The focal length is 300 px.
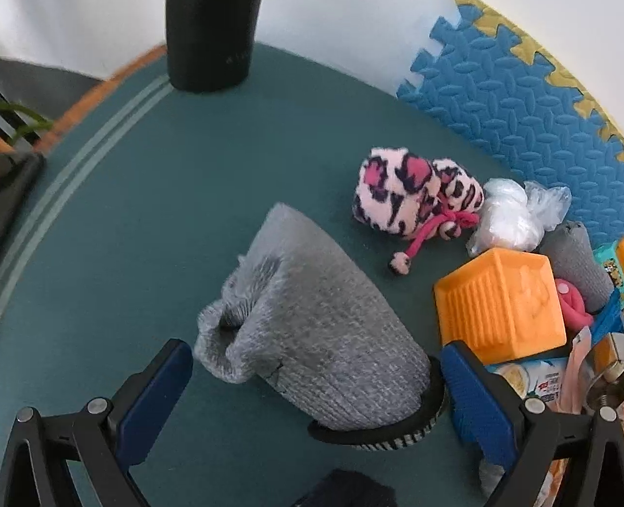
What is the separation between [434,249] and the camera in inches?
7.17

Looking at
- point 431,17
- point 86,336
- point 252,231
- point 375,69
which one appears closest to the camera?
point 86,336

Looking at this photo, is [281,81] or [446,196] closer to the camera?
[446,196]

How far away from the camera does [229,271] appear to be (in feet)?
0.466

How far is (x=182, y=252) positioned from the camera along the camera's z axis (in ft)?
0.458

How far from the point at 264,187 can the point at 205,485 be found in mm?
158

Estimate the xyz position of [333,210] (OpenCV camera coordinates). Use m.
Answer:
(0.012, -0.025, 0.173)

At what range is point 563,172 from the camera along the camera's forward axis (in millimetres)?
265

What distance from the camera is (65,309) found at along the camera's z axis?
10.9 cm

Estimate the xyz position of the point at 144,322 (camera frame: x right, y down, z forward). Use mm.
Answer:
(-77, 32, 121)

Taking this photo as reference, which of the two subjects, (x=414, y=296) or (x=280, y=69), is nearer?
(x=414, y=296)

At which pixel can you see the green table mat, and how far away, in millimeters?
[117, 202], 140 millimeters

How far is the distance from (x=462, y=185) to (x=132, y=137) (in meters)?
0.209

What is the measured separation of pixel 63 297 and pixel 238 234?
0.100 m

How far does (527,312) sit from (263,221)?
14.3cm

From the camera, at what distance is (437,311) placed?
16.3 centimetres

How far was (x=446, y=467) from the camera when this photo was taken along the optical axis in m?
0.123

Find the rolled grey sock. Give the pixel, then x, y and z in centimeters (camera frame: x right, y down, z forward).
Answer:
[317,336], at (0.2, 2.6, 9.3)

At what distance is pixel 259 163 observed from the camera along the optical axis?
175 millimetres
